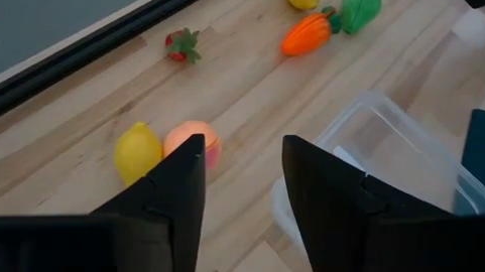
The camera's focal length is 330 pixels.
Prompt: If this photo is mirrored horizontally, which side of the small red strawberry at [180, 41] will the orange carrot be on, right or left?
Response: left

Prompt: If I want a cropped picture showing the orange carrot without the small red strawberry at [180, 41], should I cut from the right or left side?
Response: left

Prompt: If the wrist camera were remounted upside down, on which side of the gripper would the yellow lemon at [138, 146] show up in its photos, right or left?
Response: right

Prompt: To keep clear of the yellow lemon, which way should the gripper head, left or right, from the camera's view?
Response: right

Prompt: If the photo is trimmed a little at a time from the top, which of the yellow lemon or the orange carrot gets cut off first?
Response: the orange carrot

